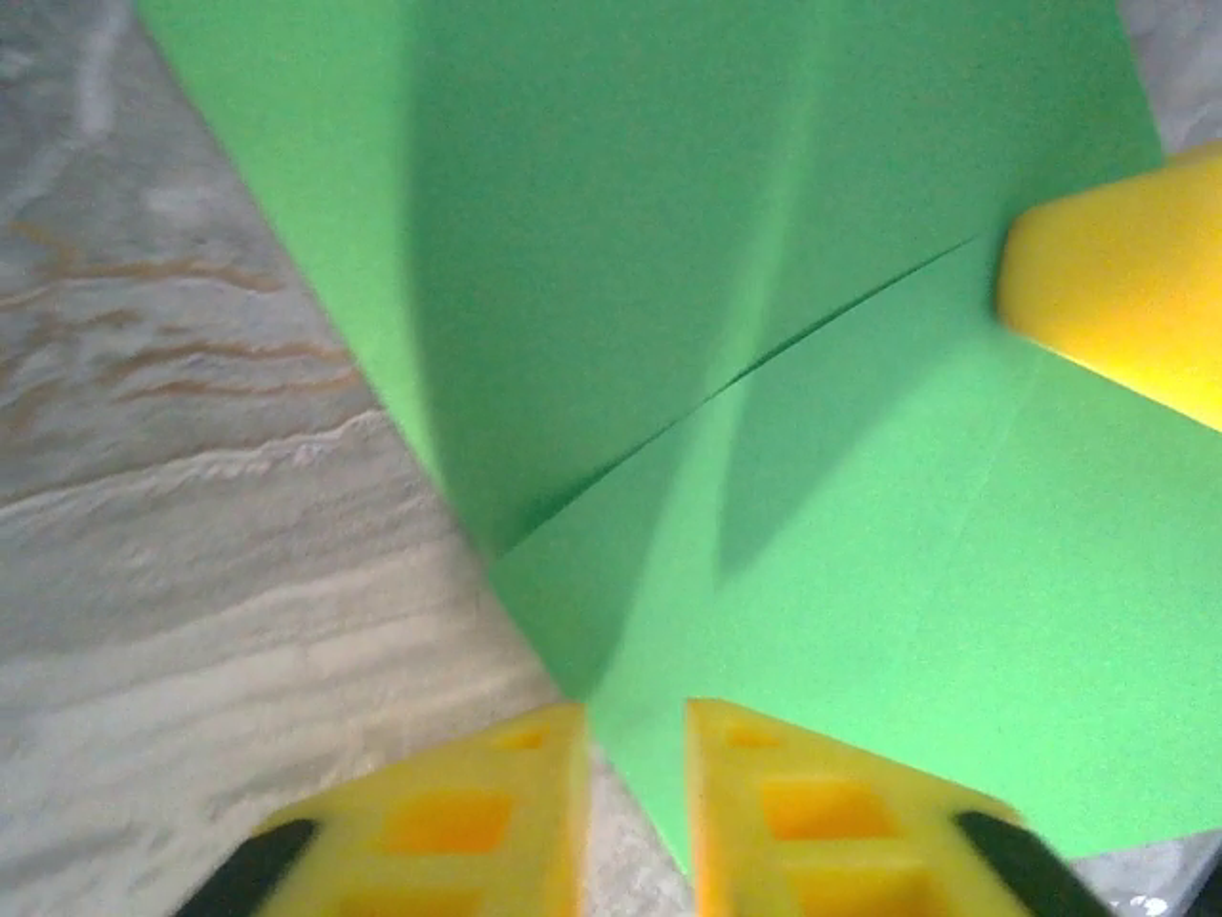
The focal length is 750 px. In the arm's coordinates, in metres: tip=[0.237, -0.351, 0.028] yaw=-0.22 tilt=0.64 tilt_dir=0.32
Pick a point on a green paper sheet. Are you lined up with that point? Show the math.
Green paper sheet: pixel (558, 214)
Spot straight below the gripper: (588, 708)
Gap right in the picture ≈ -0.006 m
Gap up in the picture ≈ 0.064 m
Picture right, in the arm's axes = (cos(yaw), sin(yaw)) = (cos(-0.22), sin(-0.22)) = (0.976, -0.218)
Picture up, in the arm's axes = (-sin(yaw), cos(yaw)) = (0.218, 0.976)
Move = gap right · picture right + gap up · picture up = -0.006 · (0.976, -0.218) + 0.064 · (0.218, 0.976) = (0.008, 0.064) m
New position = tip + move = (0.237, -0.351) + (0.008, 0.064) = (0.245, -0.287) m
Length of the move = √(0.008² + 0.064²) = 0.064 m
Lined up (within 0.02 m)? 0.064 ≥ 0.02, so no
